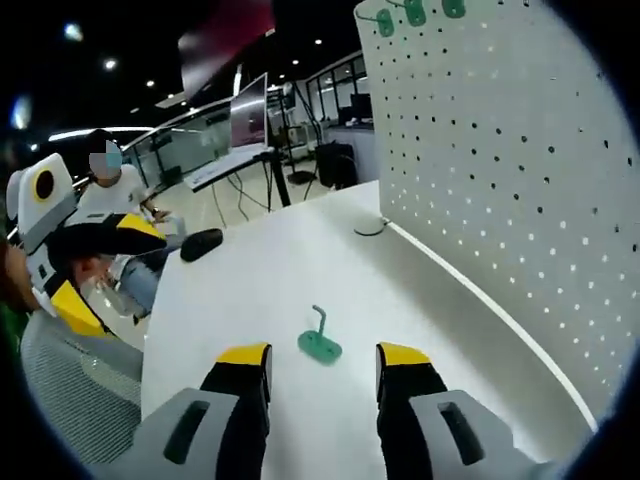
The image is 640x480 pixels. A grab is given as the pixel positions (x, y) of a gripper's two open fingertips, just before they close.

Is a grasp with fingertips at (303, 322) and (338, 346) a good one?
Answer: Yes

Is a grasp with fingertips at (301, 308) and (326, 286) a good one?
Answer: No

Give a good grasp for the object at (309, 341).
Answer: [[297, 319], [346, 349]]

